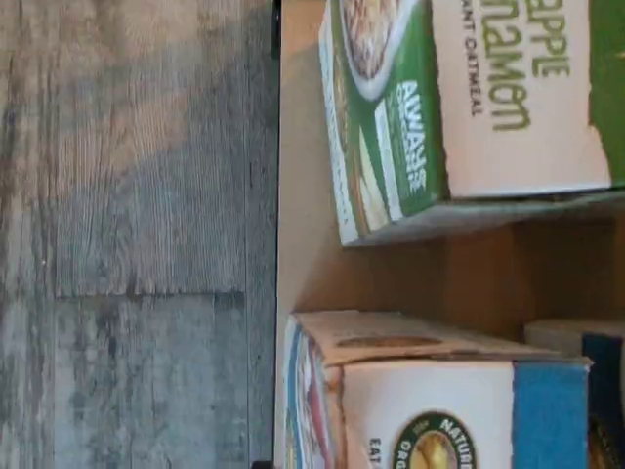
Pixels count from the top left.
Prompt: Say the depth of the surface at (457, 322).
Response: 34.4 cm

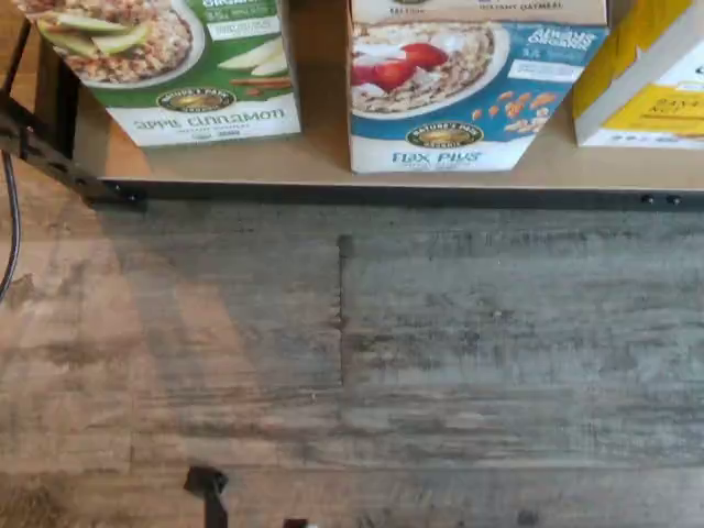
Prompt: Say the depth of the surface at (579, 255).
Response: 58.5 cm

